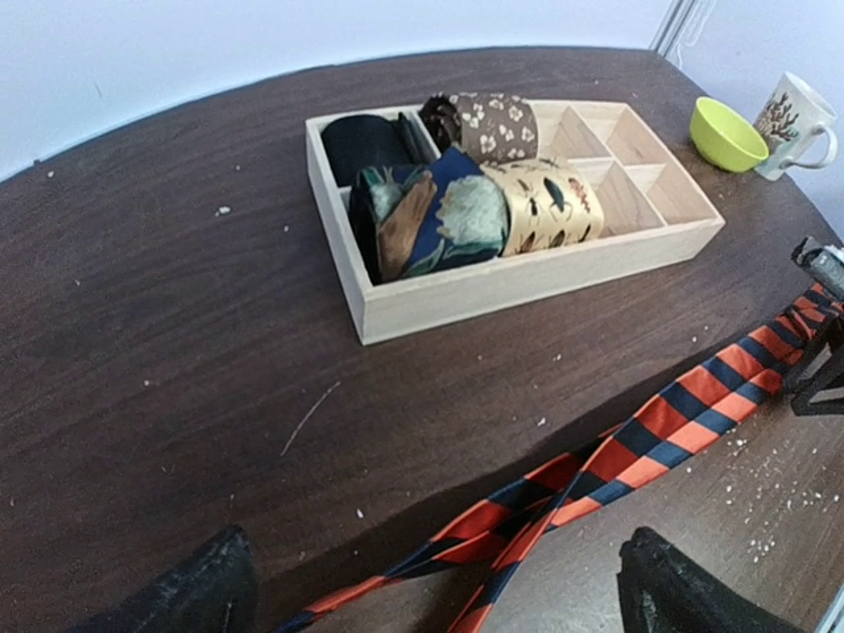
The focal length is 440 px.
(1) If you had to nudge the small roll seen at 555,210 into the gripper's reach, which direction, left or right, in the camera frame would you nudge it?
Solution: left
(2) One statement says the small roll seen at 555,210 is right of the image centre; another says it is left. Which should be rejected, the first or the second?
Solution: the second
